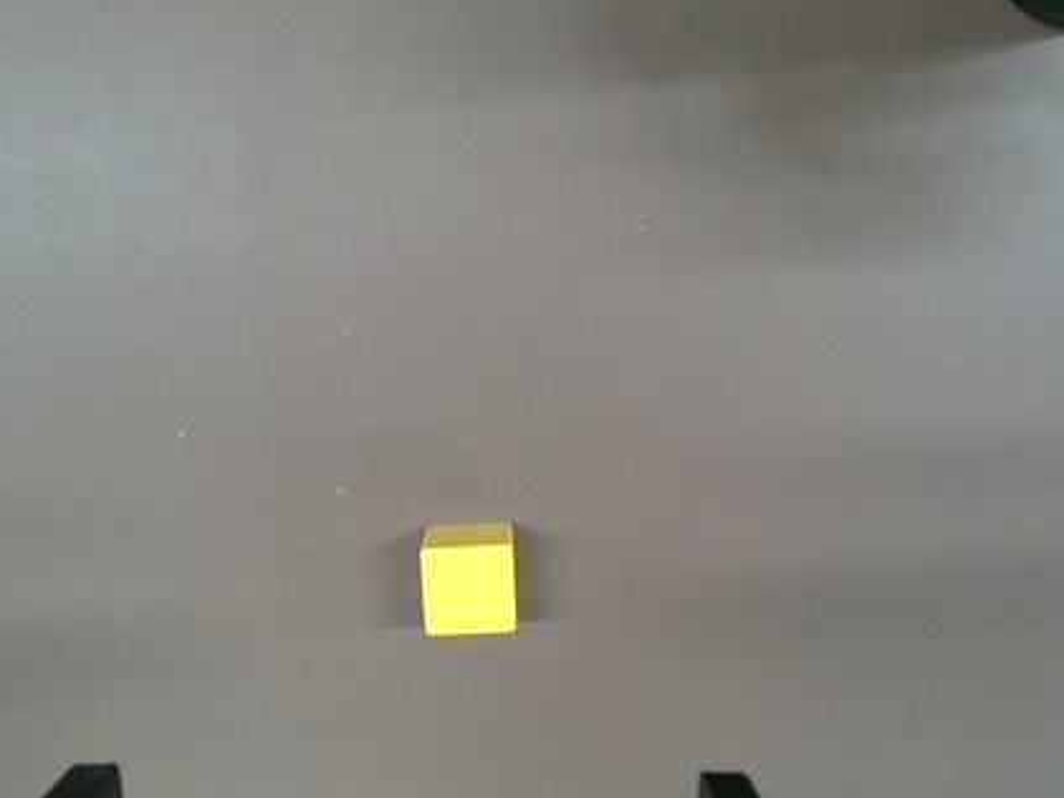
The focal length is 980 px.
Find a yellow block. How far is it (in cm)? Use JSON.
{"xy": [468, 561], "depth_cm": 51.0}
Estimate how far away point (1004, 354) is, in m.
0.537
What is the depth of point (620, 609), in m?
0.571
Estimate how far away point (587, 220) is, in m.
0.531
